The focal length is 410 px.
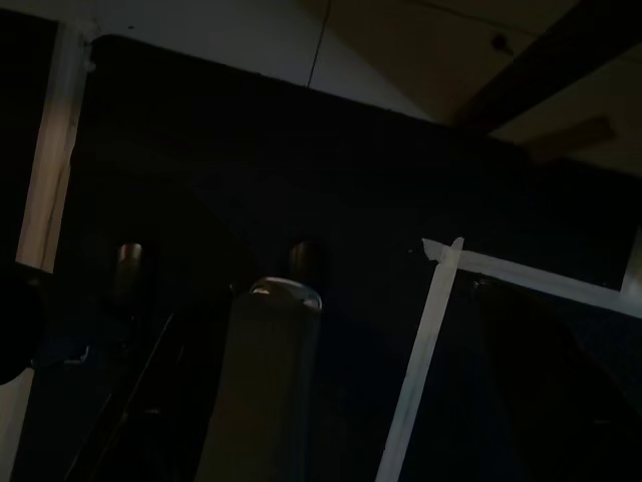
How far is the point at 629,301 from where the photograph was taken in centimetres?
66.7

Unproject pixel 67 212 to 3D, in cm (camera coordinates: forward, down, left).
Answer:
(65.2, -3.8, 41.0)

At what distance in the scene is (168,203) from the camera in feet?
2.138

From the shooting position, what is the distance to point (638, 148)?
0.662m

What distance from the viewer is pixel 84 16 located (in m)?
0.644

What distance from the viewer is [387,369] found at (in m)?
0.669

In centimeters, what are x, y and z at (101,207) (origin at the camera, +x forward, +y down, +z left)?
(65.2, -4.6, 35.4)

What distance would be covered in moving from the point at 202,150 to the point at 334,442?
0.528 m

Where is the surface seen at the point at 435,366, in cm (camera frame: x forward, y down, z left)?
(66.8, 21.5, -19.0)

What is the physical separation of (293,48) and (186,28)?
17.4 centimetres

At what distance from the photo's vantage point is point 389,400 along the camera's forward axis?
0.671 meters

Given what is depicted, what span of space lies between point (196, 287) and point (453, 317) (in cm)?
42.4

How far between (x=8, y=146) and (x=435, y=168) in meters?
0.690

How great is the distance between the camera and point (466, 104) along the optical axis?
65.3 cm

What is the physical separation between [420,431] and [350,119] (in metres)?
0.527

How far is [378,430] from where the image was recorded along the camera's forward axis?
0.674 meters

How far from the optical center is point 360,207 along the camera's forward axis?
657 millimetres

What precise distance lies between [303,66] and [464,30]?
270mm
